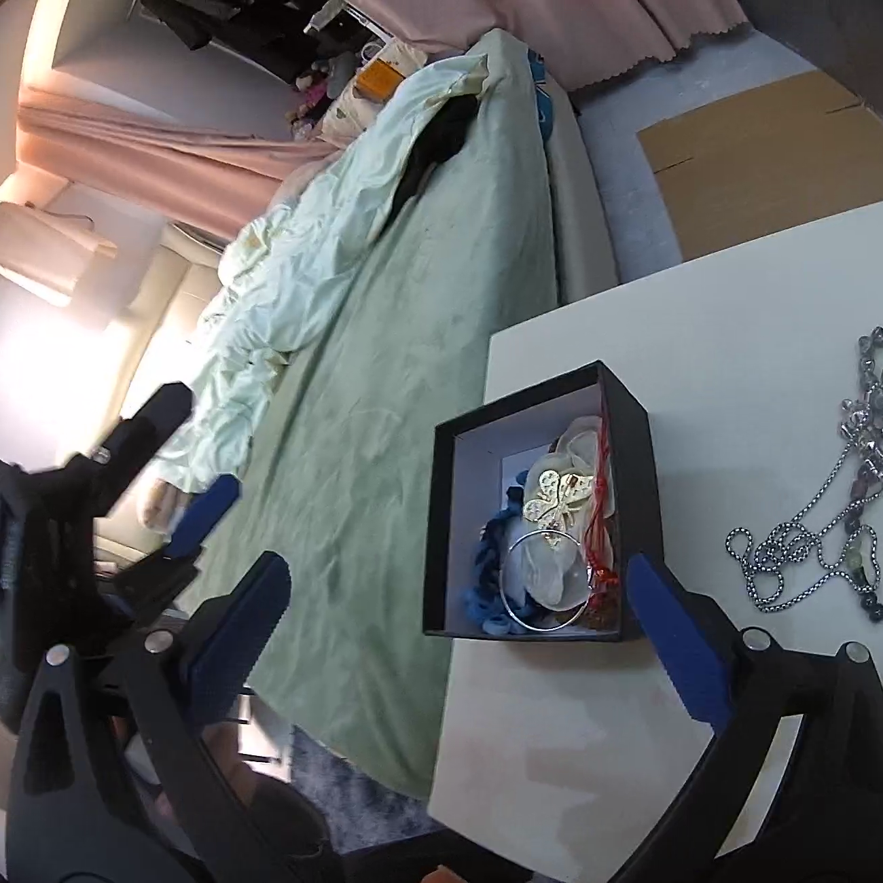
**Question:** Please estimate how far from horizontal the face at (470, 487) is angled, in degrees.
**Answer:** 87 deg

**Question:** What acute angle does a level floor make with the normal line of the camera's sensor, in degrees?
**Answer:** 38 deg

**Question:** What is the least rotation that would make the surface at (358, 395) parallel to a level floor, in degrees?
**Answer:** 3 deg

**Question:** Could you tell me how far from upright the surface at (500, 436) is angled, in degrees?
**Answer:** 2 deg

